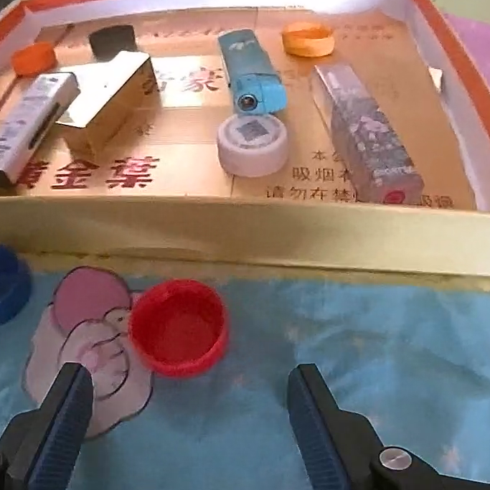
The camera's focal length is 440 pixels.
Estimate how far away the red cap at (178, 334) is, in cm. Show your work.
True span ≈ 3.1 cm
Opposite edges: (178, 279), (178, 377)
Apparent span = 377 - 279 = 98 px
Depth = focal length × true span / apparent span = 440 × 3.1 / 98 = 13.9 cm
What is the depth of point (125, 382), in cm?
13.3
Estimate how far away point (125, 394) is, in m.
0.131
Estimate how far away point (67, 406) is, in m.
0.099
